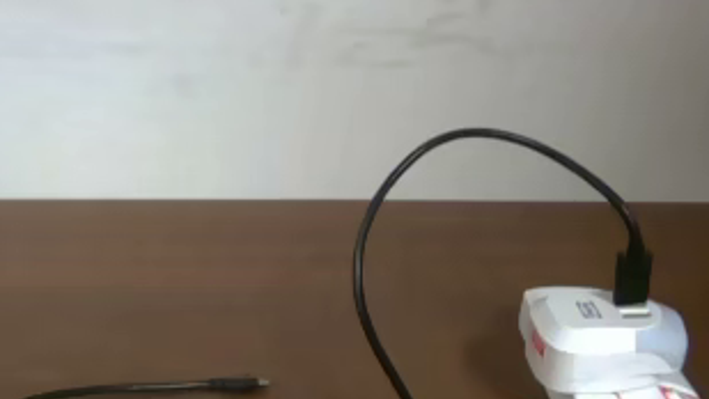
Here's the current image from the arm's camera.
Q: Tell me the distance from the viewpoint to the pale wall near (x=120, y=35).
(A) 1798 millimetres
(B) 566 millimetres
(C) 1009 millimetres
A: B
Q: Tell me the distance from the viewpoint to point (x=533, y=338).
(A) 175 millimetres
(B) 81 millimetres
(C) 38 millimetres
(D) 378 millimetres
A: D
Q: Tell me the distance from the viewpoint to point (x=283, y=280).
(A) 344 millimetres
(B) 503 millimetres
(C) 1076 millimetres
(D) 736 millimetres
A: B
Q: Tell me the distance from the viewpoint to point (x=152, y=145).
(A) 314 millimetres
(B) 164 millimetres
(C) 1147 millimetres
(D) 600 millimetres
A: D
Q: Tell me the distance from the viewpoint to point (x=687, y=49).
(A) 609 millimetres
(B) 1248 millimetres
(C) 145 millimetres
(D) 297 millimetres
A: A
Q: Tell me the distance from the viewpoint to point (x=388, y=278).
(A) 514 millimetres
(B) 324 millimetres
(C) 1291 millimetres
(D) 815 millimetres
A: A
